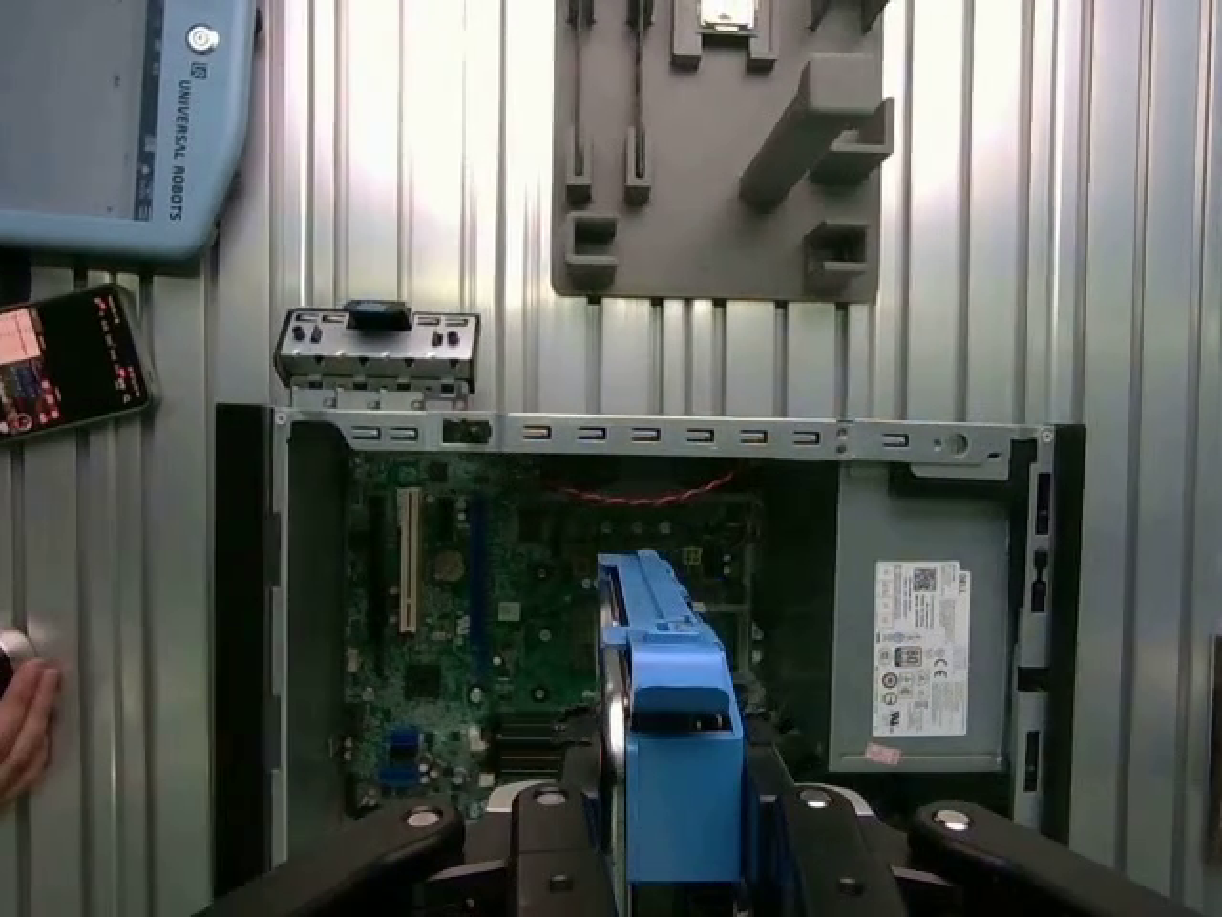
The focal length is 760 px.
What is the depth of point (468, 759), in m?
0.463
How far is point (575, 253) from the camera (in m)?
0.447
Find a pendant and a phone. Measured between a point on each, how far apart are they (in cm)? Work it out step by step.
Pendant: at (115, 106), depth ≈ 43.1 cm
Phone: at (67, 363), depth ≈ 45.1 cm
Gap across the image ≈ 15.2 cm
Depth gap = 45.1 - 43.1 = 2.0 cm
Straight-line distance = √(gap across the image² + depth gap²) = √(15.2² + 2.0²) = 15.3 cm
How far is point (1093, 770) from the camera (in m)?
0.499
